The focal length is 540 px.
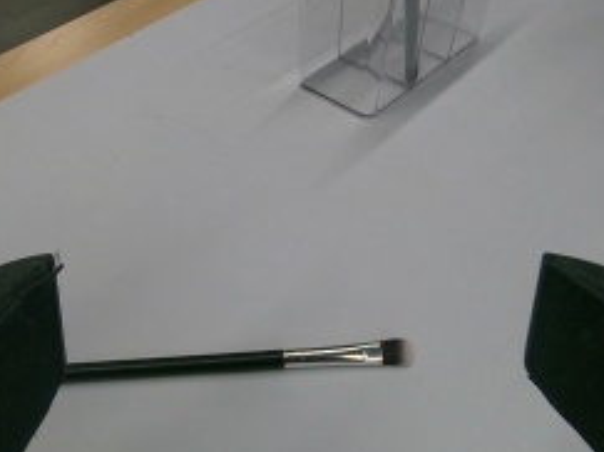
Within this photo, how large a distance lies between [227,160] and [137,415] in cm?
15.4

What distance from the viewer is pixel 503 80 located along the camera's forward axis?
35.9 centimetres

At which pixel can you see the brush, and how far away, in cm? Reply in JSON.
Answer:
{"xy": [234, 358], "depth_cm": 22.0}

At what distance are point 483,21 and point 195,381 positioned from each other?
1.014ft

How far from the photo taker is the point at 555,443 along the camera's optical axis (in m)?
0.204

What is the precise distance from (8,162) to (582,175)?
1.053 ft

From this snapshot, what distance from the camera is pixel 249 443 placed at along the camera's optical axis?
200mm

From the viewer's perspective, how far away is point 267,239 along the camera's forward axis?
0.880ft

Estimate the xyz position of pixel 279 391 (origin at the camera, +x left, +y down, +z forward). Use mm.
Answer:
(9, 67, 215)

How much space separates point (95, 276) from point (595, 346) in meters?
0.222

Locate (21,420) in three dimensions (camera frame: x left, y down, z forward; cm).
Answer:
(4.0, 2.8, 7.1)

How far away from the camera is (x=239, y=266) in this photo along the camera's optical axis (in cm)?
25.6

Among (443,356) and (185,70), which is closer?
(443,356)

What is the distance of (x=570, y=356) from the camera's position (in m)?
0.082

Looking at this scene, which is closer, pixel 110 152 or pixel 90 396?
pixel 90 396

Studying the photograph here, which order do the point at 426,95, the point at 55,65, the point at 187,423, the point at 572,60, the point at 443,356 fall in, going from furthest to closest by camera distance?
the point at 55,65
the point at 572,60
the point at 426,95
the point at 443,356
the point at 187,423

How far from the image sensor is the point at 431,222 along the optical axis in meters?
0.277

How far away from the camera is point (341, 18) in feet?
1.001
